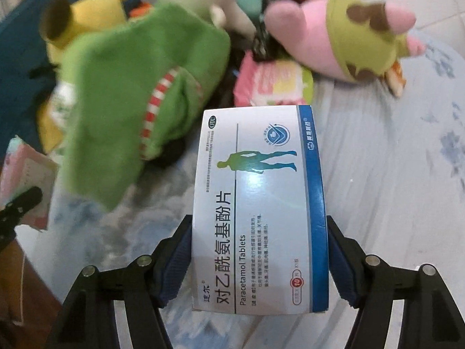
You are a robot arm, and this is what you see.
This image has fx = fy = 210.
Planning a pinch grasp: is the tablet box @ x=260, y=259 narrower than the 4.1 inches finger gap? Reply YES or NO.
YES
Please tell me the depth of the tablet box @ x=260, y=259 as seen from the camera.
0.094 meters
